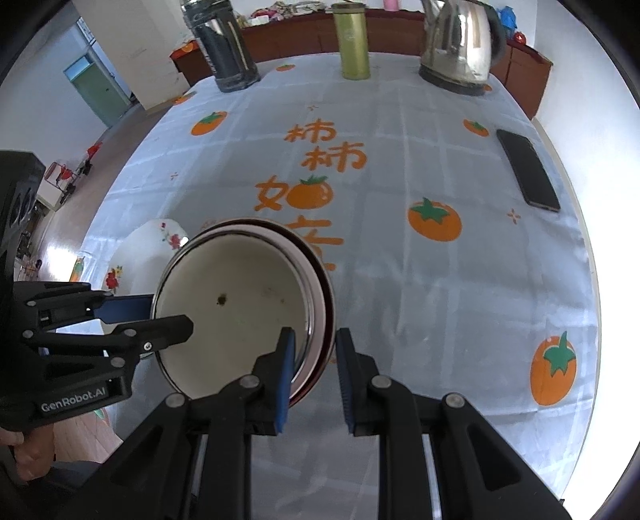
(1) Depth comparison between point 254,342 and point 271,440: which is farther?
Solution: point 271,440
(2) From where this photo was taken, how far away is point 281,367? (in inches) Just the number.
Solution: 3.4
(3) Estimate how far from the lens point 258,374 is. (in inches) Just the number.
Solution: 3.3
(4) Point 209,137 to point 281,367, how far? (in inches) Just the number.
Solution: 18.7
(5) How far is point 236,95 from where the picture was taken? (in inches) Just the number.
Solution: 18.1
